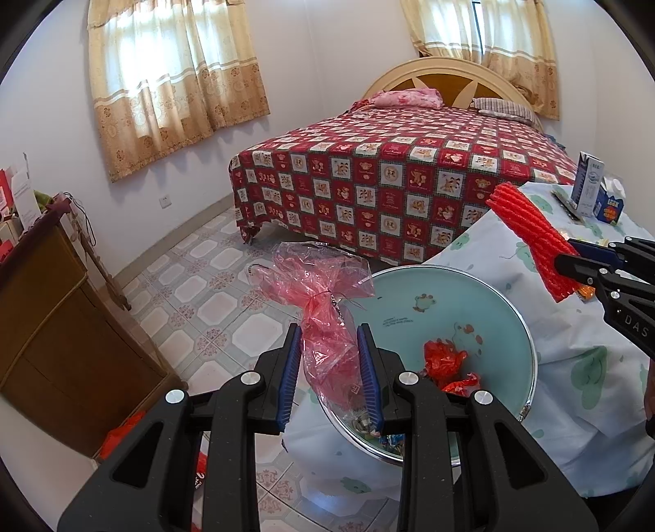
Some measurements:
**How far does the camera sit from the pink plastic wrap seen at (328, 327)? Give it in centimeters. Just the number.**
12.4

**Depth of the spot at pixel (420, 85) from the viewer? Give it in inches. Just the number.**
75.3

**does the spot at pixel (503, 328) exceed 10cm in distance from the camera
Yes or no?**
Yes.

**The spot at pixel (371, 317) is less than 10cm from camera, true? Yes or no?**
No.

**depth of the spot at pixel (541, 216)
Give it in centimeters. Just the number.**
14.7

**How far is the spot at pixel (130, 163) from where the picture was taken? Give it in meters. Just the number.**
1.188

